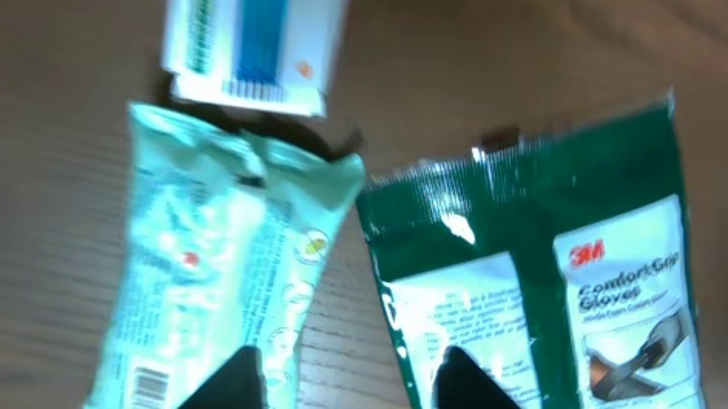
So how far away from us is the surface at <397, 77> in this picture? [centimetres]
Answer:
19.3 cm, roughly.
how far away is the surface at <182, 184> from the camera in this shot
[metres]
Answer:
I'd say 0.167 m.
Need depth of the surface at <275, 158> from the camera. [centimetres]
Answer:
Around 17.9 cm.
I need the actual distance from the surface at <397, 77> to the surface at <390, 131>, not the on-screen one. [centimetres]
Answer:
About 2.1 cm.
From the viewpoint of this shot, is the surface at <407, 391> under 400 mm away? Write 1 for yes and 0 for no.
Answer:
1
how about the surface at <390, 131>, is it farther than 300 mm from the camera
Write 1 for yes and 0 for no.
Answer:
0
